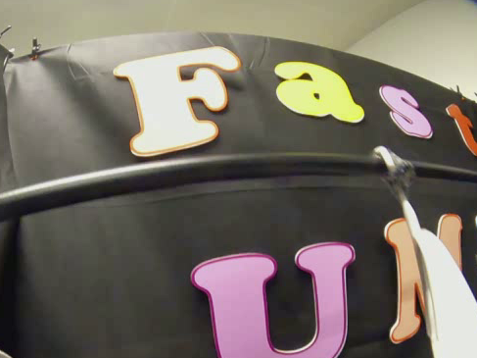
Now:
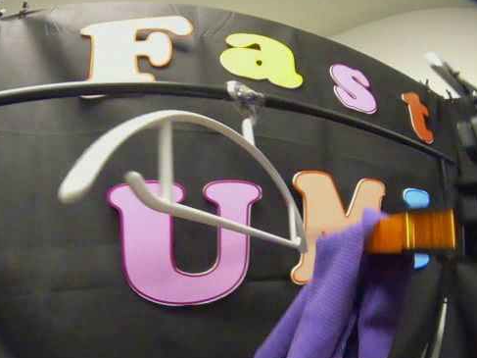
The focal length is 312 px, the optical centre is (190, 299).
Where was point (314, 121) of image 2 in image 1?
hidden
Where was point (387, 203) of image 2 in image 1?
[464, 235]
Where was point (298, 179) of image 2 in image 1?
[389, 230]
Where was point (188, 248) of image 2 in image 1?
[284, 324]
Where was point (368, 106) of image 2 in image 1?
[425, 129]
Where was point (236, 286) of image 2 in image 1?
[336, 356]
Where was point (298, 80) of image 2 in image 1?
[359, 113]
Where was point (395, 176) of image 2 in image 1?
[465, 203]
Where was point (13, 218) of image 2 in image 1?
[86, 311]
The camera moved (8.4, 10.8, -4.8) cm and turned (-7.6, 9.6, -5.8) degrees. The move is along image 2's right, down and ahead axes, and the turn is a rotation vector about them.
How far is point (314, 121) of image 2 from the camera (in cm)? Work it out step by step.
Same point in image 1: hidden, so can't triangulate
Estimated depth ~ 61.0 cm
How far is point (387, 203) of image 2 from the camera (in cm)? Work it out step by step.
Same point in image 1: (464, 235)
Lens distortion: too large to triangulate
Estimated depth ~ 70.3 cm
